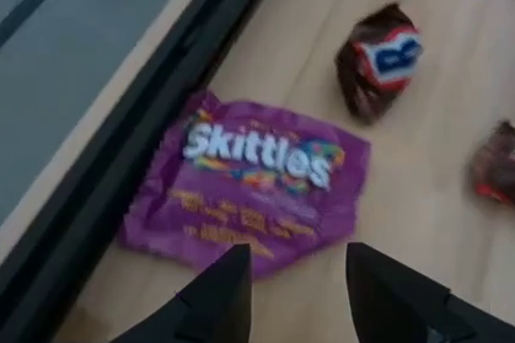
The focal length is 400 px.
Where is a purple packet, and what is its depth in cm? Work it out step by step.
Pixel: (256, 176)
Opposite edges: (153, 160), (354, 226)
Size in pixels = √((354 − 153)² + (226 − 160)²) = 212 px
Physical size ≈ 8.0 cm
Depth = focal length × physical size / size in pixels = 400 × 8.0 / 212 = 15.1 cm
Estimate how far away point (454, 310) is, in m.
0.067
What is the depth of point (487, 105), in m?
0.174
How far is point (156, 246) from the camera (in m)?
0.142
